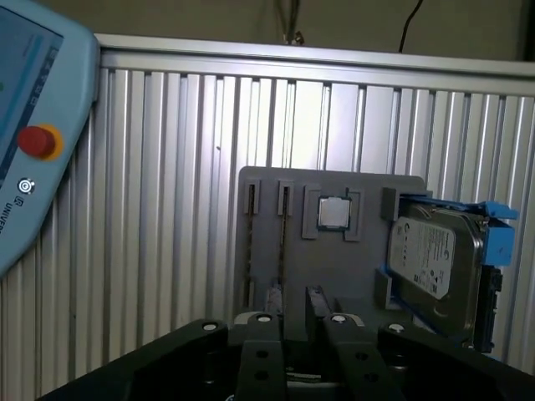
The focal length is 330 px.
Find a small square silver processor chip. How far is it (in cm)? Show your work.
Position in the image: (334, 213)
Edges: (318, 211), (349, 214)
Size in the image = sqrt((349 - 318)^2 + (214 - 211)^2) = 31 px
Actual size: about 3.4 cm
Distance = focal length * actual size / size in the image = 330 * 3.4 / 31 = 36.2 cm
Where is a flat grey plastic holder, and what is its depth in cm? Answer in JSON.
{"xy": [334, 266], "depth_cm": 37.4}
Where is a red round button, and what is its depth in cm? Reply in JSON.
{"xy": [38, 140], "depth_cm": 31.6}
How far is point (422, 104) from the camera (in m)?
0.37
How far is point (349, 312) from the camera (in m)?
0.35
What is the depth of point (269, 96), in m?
0.36
